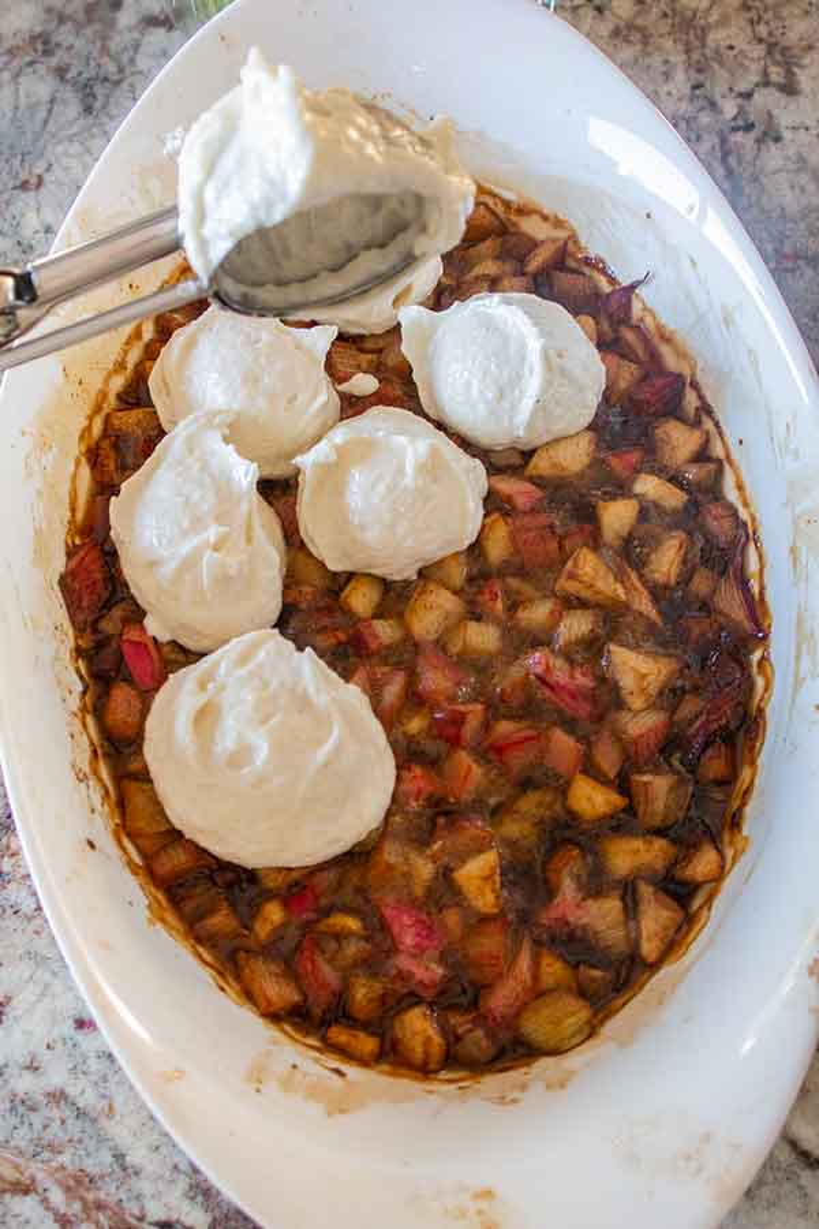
(1) depth of the baked rhubarb filling
[millimeters] Digits only.
Solution: 552
(2) Find the distance between the baked rhubarb filling located at (485, 702) and the scoop of whipped topping located at (318, 198). [millimeters] Digits only.
Solution: 169
(3) distance from point (318, 899) to the dollop of white batter located at (268, 755)? [millimeters] Digits only.
Solution: 46
(4) How far back from the lens is the scoop of whipped topping located at (318, 198)? [millimeters] Digits only.
Solution: 448
(5) Give the depth of the dollop of white batter located at (268, 755) relative to the camera. [millimeters] Digits only.
Solution: 512
(6) Are the camera and point (318, 899) separated by more than 200 mm? Answer yes or no.
Solution: yes
